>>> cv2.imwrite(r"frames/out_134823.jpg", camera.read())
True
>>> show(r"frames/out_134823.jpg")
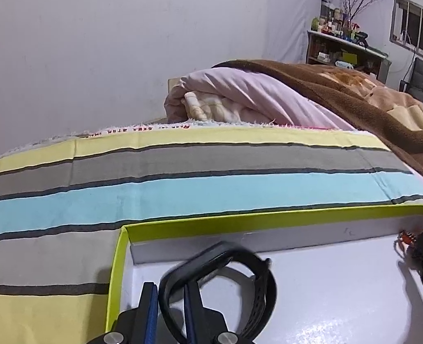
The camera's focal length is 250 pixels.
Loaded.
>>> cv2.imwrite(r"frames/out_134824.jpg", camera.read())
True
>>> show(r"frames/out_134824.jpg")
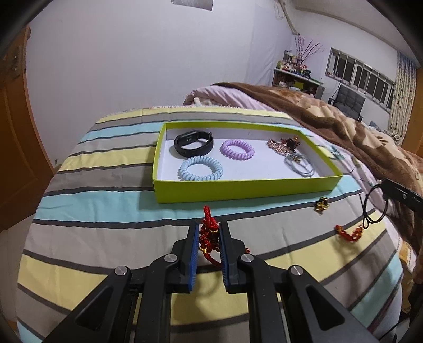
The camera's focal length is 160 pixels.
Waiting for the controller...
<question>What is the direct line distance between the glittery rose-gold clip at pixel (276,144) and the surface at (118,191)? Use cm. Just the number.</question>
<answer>28.1</answer>
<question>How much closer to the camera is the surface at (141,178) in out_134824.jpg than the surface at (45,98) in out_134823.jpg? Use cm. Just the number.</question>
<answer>67.0</answer>
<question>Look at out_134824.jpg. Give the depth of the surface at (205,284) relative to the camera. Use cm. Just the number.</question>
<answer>12.0</answer>
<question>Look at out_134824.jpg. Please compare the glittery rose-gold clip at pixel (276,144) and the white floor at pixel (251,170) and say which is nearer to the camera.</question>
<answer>white floor</answer>
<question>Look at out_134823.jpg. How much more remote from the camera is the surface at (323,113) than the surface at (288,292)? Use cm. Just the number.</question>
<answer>34.5</answer>
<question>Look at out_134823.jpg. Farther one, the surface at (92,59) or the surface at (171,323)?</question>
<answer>surface at (92,59)</answer>
